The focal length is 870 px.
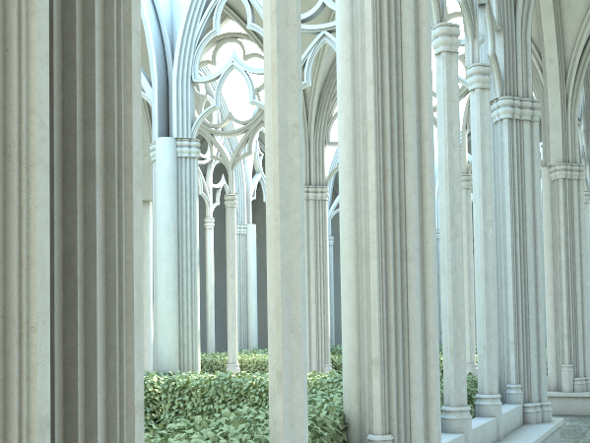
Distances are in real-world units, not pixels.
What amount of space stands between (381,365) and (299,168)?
171 centimetres

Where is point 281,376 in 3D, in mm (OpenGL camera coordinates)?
(-67, -755, -4213)

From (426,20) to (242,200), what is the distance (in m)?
16.2

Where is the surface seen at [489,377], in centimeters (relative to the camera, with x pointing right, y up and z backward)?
(189, -152, -836)

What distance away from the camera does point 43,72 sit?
2298 mm

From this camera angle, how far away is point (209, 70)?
68.3 feet

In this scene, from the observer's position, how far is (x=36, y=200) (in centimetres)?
223

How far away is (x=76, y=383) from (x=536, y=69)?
13.5 m

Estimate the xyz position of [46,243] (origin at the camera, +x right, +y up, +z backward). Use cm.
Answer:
(-63, -6, -225)

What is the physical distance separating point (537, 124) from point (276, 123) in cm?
647

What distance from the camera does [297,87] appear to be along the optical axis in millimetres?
4423

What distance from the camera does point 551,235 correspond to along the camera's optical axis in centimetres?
1429

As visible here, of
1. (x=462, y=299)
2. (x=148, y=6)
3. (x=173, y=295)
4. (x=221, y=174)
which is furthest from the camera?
(x=221, y=174)

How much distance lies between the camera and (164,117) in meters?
12.3

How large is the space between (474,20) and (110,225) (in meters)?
6.91

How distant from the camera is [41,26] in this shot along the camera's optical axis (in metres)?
2.30

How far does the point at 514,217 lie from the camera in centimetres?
988

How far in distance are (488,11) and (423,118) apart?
4.30m

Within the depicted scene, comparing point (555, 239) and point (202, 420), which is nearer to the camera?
point (202, 420)

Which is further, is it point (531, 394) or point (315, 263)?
point (315, 263)

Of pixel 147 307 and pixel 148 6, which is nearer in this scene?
pixel 148 6

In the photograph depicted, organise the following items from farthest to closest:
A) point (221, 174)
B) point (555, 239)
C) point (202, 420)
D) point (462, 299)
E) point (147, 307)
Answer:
point (221, 174)
point (147, 307)
point (555, 239)
point (462, 299)
point (202, 420)

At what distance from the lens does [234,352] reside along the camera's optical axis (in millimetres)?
16646
